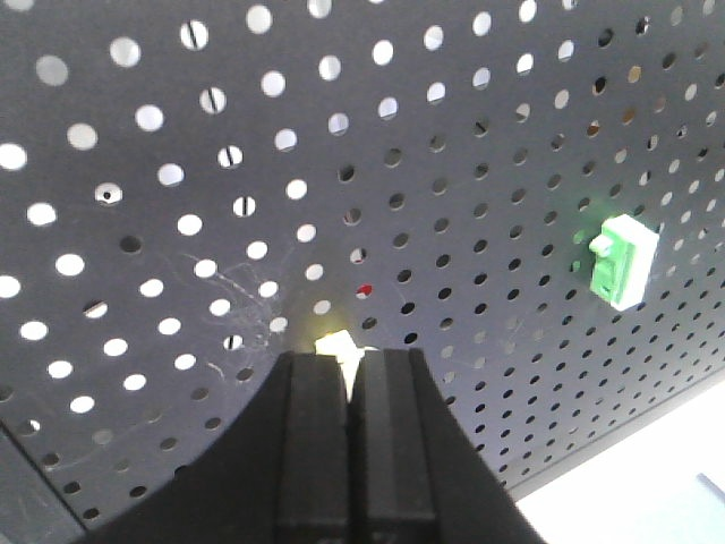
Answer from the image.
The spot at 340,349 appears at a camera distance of 19.9 centimeters.
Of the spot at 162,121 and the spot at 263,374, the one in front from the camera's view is the spot at 162,121.
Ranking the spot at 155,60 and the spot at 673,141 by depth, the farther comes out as the spot at 673,141.
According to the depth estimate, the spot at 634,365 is 30.7 centimeters from the camera.
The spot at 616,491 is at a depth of 34.0 centimeters.
